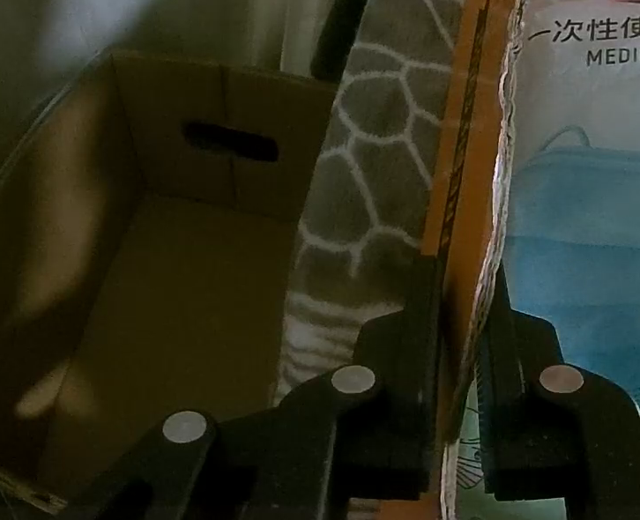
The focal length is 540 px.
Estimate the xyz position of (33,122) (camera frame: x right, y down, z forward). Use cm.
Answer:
(-19.9, -7.8, 32.6)

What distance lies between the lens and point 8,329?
348 mm

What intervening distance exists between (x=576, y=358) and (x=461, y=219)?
0.07 m

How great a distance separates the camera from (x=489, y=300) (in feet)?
0.32

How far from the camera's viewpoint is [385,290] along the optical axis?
19.1 centimetres

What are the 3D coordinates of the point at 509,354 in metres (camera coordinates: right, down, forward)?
(0.030, 0.016, 0.085)

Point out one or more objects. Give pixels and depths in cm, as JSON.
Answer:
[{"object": "open brown cardboard box", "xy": [126, 239], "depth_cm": 48.9}]

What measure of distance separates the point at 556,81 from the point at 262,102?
246 millimetres

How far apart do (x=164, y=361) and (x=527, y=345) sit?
0.43 m

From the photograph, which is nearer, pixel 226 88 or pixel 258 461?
pixel 258 461

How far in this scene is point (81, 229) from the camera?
1.362 feet

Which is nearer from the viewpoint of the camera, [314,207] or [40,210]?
[314,207]

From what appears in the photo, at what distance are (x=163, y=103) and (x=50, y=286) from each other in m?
0.17

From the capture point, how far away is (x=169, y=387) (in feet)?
1.52

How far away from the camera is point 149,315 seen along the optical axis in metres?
0.48

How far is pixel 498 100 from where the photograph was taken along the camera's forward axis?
0.344 feet

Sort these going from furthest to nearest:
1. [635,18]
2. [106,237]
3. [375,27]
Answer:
[106,237] > [375,27] > [635,18]

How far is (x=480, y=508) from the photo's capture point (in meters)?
0.16
